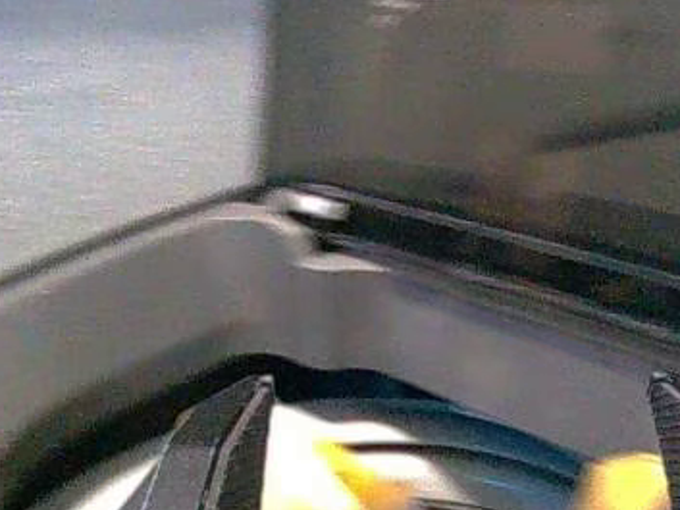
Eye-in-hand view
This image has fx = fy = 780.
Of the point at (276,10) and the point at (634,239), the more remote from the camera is the point at (276,10).
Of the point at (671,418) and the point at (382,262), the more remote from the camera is the point at (382,262).
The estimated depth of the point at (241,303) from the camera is 43.4 cm.
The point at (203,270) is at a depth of 42.5 cm.
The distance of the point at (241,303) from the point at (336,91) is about 12.7 cm.
